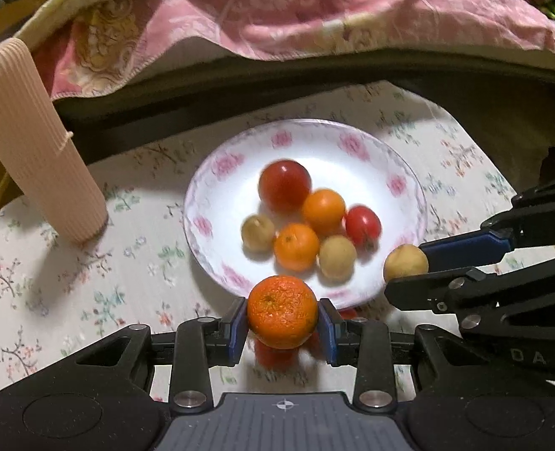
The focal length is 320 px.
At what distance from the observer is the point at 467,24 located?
0.26 meters

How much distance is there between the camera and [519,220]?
121 mm

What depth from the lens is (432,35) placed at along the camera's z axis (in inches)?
10.59

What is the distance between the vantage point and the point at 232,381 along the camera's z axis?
7.26 inches

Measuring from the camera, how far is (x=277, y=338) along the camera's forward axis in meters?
0.14

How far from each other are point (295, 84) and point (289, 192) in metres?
0.13

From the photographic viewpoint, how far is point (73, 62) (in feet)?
0.67

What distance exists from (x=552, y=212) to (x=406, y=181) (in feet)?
0.45

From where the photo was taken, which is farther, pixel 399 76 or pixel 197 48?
pixel 399 76

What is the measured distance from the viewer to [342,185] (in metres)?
0.27

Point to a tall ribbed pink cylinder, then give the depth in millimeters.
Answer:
[29,142], 162 millimeters

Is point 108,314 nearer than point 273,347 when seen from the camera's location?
No

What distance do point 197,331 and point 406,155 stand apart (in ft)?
0.90

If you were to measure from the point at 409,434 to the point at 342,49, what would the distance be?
28.8 centimetres

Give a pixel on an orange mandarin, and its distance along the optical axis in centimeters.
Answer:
(282,311), 13.9 centimeters

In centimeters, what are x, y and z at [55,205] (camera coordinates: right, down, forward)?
(-18.1, -1.7, 20.9)

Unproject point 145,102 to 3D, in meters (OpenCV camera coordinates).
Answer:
(-0.135, -0.125, 0.284)

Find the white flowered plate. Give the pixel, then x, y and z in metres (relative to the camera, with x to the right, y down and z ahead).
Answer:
(218,185), at (-0.049, -0.034, 0.259)

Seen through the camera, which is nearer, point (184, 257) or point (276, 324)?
point (276, 324)

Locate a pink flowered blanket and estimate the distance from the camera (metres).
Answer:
[307,8], 0.241 metres

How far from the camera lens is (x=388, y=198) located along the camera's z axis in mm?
248
